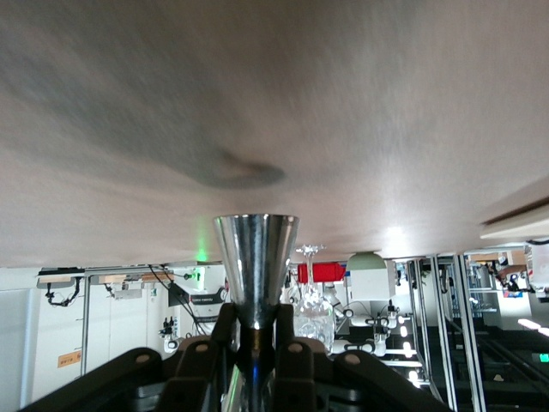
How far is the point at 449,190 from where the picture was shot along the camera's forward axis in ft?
0.653

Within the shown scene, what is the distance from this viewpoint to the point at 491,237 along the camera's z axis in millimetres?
390

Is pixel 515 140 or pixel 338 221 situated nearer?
pixel 515 140

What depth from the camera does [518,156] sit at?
0.137 meters

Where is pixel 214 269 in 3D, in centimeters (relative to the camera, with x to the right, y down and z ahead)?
(-22.7, 21.6, 121.0)

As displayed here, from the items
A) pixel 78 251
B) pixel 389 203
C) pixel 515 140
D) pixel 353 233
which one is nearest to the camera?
pixel 515 140

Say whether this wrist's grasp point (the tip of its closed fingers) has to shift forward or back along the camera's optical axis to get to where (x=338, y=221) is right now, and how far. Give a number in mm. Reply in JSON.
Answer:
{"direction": "forward", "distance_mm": 139}

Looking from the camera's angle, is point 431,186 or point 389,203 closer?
point 431,186

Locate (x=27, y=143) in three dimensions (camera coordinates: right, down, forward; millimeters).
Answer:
(-75, -20, 99)

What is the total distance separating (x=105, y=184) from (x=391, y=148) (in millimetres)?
122

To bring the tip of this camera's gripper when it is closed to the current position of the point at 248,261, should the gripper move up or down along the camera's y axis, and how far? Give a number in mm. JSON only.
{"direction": "up", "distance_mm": 41}

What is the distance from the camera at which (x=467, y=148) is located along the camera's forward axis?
0.404 feet

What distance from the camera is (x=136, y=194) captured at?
166 mm

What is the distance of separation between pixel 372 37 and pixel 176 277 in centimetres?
126.8

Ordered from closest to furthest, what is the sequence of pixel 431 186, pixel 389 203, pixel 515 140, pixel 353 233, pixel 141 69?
pixel 141 69 < pixel 515 140 < pixel 431 186 < pixel 389 203 < pixel 353 233

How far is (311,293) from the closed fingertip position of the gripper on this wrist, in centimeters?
48.2

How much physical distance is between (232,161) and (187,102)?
4.6 cm

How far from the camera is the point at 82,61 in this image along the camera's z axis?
0.063m

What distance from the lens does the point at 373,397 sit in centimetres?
9.5

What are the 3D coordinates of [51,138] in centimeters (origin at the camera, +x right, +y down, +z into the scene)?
(-6.6, -2.1, 9.6)

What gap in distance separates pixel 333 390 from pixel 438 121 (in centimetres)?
9.1

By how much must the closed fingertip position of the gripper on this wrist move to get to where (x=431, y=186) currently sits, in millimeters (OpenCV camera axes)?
(96, -75, 19)

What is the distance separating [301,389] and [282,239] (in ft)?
0.211

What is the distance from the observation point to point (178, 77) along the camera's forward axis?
0.231 feet

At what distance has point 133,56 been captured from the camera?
0.205ft

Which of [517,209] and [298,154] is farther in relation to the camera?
[517,209]

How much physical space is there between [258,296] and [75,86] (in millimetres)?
102
